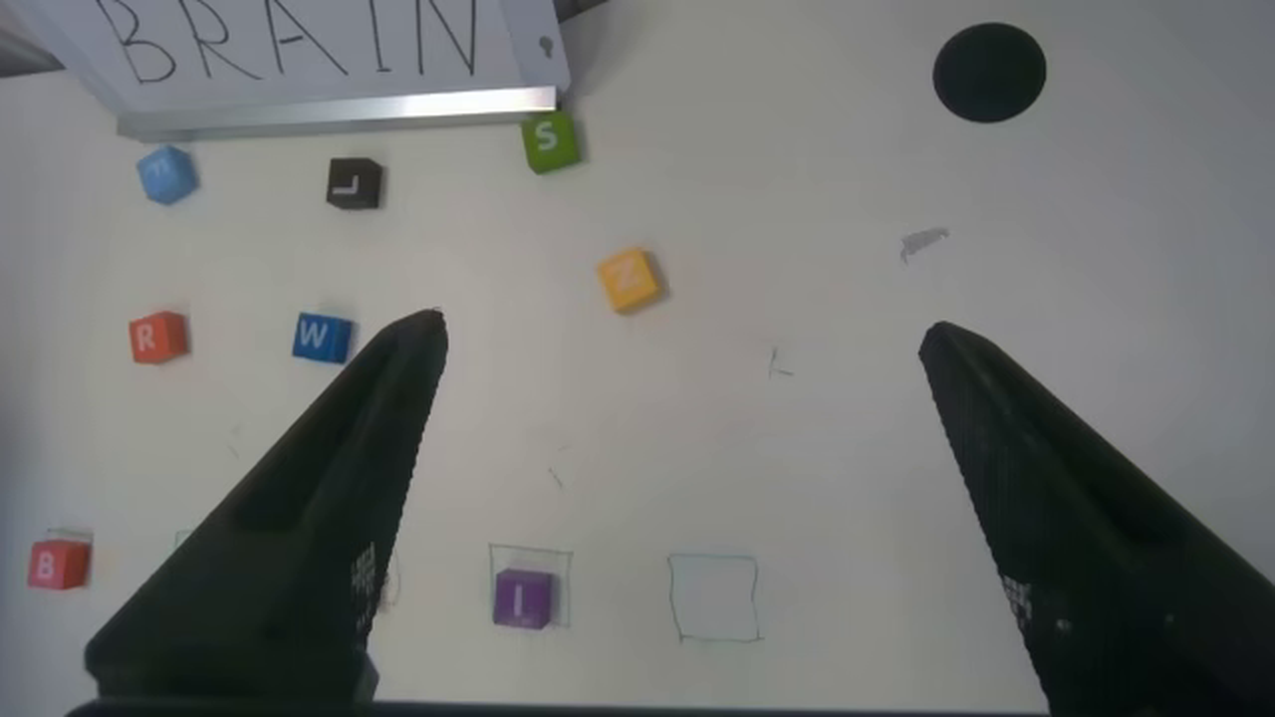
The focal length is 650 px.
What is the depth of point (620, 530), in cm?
38.2
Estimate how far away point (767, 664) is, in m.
0.359
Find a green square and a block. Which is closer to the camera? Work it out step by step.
Green square: at (550, 128), depth ≈ 39.3 cm
Block: at (166, 168), depth ≈ 44.7 cm
Depths: 39.3 < 44.7
Answer: green square
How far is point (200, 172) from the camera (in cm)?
46.0
